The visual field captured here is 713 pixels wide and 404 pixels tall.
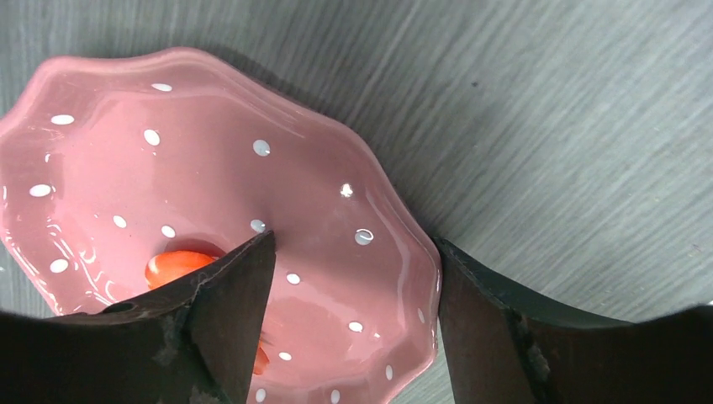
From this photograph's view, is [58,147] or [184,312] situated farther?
[58,147]

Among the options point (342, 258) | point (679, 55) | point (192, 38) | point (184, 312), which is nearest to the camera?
point (184, 312)

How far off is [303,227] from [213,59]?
0.068 meters

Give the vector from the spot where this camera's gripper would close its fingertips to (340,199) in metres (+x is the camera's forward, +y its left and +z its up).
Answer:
(-0.014, 0.003, 0.018)

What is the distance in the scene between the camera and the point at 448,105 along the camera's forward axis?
0.398ft

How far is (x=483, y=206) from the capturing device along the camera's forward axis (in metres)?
0.138

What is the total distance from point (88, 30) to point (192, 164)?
0.059 metres

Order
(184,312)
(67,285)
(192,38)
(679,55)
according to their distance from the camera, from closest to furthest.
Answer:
(184,312) → (679,55) → (192,38) → (67,285)

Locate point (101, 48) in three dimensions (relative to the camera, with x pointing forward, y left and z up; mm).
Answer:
(133, 95, 57)

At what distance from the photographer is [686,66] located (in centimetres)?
10.4

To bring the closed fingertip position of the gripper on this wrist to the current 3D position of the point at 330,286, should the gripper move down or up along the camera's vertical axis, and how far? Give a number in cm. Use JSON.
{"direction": "down", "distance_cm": 1.9}

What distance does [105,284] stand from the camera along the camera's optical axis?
175 millimetres

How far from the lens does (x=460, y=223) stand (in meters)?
0.144

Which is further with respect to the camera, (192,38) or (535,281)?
(535,281)

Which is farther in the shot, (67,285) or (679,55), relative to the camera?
(67,285)

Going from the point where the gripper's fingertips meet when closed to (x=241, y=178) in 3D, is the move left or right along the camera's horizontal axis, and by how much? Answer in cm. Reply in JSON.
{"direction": "left", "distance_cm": 4.2}

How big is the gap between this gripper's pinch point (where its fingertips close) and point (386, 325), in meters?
0.041

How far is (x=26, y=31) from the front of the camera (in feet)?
0.444

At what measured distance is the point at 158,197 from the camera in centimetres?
14.9

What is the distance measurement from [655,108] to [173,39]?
0.160 metres

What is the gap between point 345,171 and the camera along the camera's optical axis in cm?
13.0

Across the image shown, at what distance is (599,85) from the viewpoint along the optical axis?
0.361 ft

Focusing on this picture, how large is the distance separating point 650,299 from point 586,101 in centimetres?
9.1

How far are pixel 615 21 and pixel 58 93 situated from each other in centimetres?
18.0

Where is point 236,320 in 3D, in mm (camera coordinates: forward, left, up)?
(105, 35, -34)

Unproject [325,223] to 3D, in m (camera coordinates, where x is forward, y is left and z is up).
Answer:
(0.142, 0.013, -0.008)

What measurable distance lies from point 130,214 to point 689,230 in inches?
8.55
